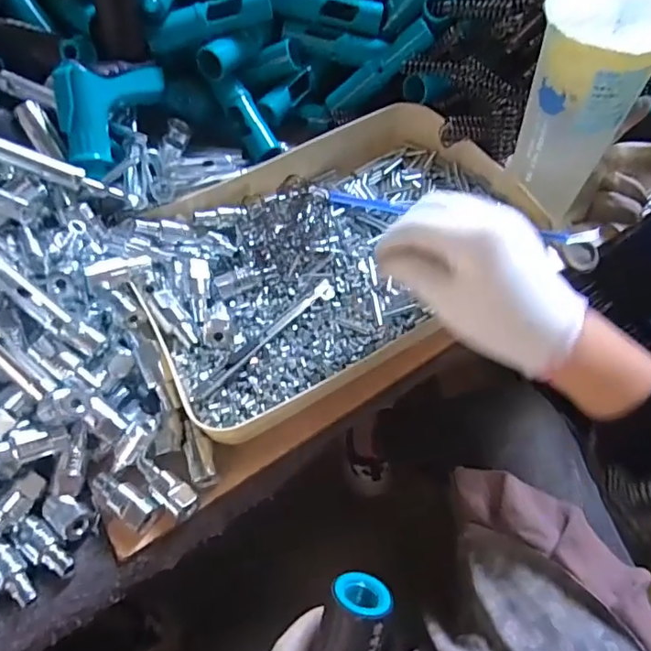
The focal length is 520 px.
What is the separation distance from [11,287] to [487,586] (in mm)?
473

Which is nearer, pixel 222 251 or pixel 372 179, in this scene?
pixel 222 251

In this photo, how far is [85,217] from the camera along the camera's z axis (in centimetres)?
43.0

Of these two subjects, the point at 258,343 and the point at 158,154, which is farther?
the point at 158,154

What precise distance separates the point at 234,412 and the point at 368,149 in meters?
0.311

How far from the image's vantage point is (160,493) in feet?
1.178

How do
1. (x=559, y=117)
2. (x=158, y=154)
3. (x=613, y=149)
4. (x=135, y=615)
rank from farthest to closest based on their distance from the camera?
(x=135, y=615), (x=158, y=154), (x=613, y=149), (x=559, y=117)

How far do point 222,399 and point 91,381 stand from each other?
0.312 ft

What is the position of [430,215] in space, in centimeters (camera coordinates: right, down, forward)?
(6.2, -6.4, 30.3)

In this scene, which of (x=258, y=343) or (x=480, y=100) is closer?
(x=258, y=343)

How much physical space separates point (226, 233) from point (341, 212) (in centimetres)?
10.9

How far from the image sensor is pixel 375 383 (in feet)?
1.319

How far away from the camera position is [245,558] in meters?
0.850

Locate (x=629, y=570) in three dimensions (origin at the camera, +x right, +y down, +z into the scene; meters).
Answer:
(0.263, 0.212, 0.435)

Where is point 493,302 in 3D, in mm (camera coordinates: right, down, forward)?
(96, -13, 294)

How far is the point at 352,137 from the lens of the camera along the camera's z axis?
51.7 centimetres

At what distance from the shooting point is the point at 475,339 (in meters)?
0.309

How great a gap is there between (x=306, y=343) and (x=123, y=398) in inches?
5.67

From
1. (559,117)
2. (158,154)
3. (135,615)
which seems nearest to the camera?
(559,117)

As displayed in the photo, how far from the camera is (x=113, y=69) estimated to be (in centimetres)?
45.2

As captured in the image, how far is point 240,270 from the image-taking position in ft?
1.490

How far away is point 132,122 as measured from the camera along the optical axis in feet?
1.625

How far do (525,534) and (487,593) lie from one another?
0.068 meters
